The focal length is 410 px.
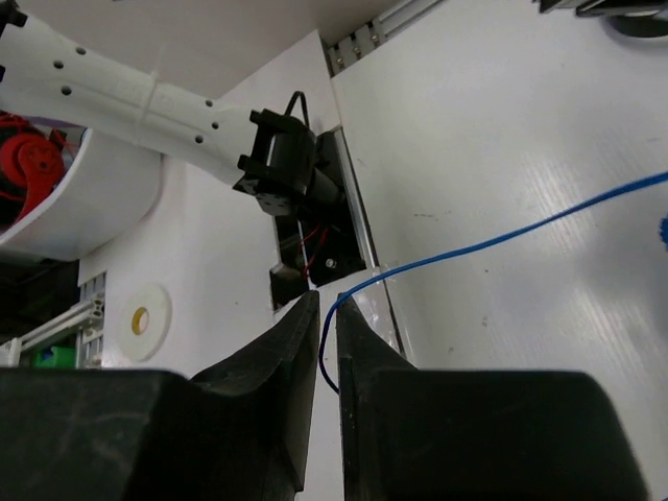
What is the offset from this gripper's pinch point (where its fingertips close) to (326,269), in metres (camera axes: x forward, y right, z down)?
(0.329, -0.014, 0.007)

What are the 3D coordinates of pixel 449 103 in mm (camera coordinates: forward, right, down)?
(464, 121, -163)

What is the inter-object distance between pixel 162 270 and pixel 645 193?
623 millimetres

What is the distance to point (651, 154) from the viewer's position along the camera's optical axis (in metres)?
0.343

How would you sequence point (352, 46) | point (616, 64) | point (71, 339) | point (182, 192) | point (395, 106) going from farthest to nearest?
point (71, 339) > point (182, 192) > point (352, 46) > point (395, 106) > point (616, 64)

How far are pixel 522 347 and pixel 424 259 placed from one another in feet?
0.410

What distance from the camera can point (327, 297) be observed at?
18.37 inches

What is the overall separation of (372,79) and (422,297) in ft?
0.985

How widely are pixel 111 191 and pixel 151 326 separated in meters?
0.218

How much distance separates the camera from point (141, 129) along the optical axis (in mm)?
336

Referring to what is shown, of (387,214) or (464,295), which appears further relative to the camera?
(387,214)

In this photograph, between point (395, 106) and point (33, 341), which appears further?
point (33, 341)

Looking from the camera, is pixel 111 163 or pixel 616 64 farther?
pixel 111 163

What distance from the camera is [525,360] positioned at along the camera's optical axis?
34.8 cm

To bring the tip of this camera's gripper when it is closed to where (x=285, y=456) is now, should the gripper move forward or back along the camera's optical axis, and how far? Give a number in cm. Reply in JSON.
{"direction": "back", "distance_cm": 5.3}

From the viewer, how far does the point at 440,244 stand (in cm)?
42.0

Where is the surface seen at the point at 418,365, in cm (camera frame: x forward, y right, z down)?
(8.1, 1.5, 2.3)

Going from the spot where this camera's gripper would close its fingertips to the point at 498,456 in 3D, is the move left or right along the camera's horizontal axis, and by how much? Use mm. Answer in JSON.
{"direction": "right", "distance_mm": 17}

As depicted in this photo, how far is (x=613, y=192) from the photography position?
1.149ft

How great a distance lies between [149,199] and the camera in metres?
0.693

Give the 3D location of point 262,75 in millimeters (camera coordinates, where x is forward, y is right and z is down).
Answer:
(652, -129, -275)

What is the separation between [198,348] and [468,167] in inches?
16.21

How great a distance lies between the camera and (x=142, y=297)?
63.4 centimetres

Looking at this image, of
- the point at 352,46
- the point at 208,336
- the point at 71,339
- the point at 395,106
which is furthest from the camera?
the point at 71,339

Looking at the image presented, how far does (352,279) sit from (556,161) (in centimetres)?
23.6

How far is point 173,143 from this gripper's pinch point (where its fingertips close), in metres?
0.267

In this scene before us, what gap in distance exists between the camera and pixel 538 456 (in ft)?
0.097
